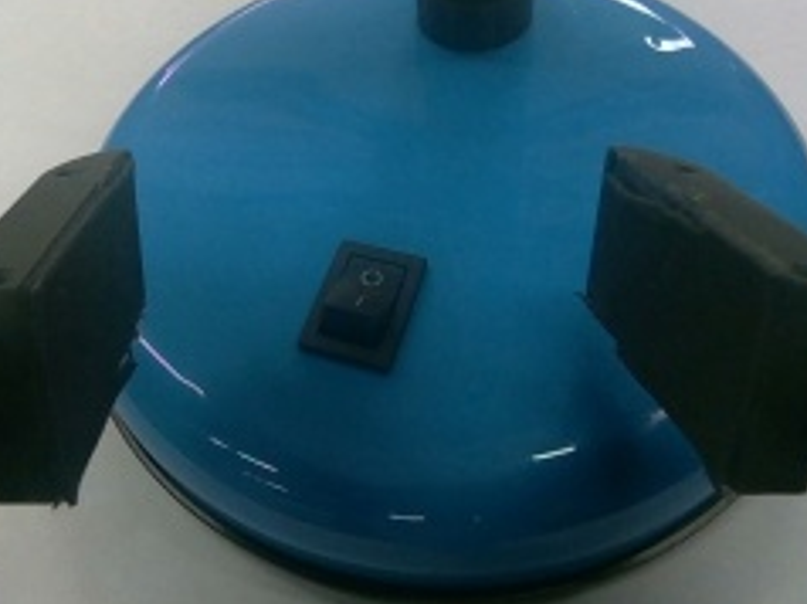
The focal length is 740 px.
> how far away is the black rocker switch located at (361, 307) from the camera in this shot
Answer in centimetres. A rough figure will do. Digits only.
12
